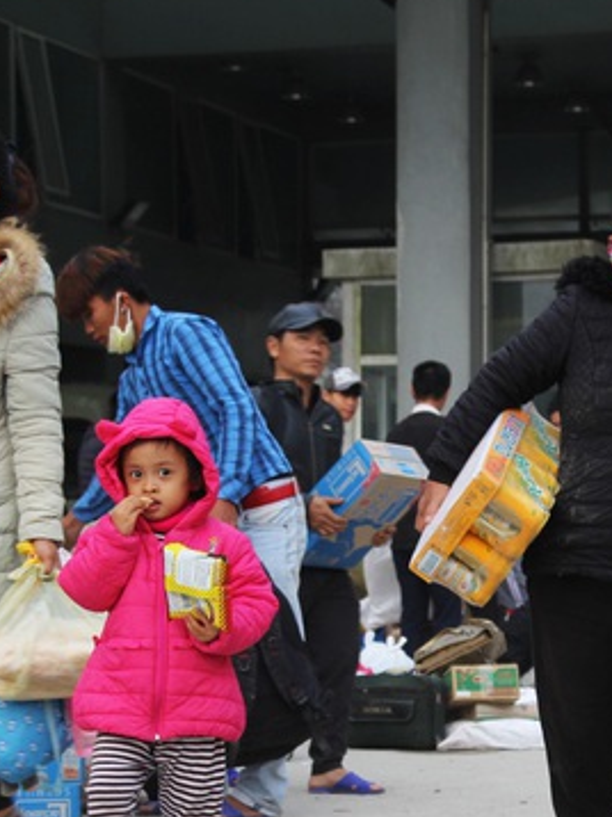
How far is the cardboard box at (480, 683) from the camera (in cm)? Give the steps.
Edges: (449, 683), (520, 683)
Physical span ≈ 36.2 cm
Span in pixels = 520 − 449 = 71 px
Focal length ≈ 2390 px
Distance = focal length × physical span / span in pixels = 2390 × 36.2 / 71 = 1218.6 cm
